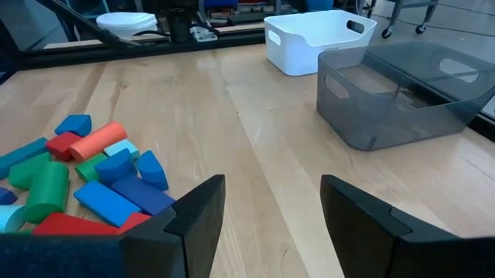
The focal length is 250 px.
<question>Would the left-right distance between the green block at (23, 171) and the light blue block at (124, 144) start shrinking if the green block at (23, 171) rolled toward the right of the picture?</question>
<answer>Yes.</answer>
<question>Moving sideways, through which edge could the green block at (23, 171) leave the frame after the shorter trip: right or left?</question>
<answer>Left.</answer>
<question>If the robot shifts sideways to the camera's right, does it go away from or toward the light blue block at (124, 144)?</question>
<answer>Away from.</answer>
